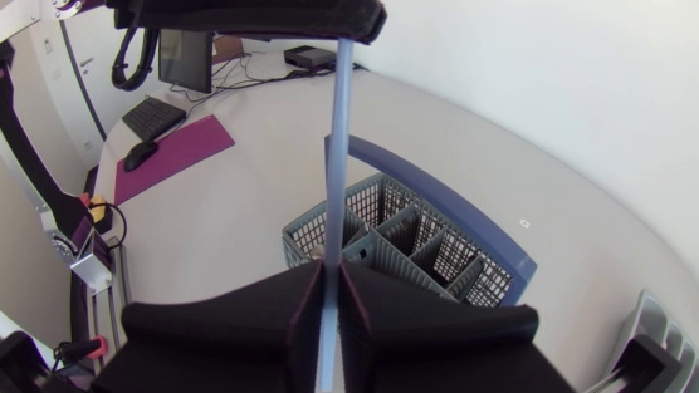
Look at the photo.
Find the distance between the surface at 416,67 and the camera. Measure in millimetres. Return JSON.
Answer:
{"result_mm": 804}
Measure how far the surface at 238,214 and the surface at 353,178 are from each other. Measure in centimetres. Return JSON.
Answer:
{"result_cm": 22.2}
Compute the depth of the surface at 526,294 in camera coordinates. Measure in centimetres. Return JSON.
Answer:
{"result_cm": 33.7}
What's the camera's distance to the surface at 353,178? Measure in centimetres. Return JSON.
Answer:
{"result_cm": 53.5}
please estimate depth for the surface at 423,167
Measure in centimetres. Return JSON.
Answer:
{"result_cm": 55.1}
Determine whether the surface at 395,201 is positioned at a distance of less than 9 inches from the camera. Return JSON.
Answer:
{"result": false}
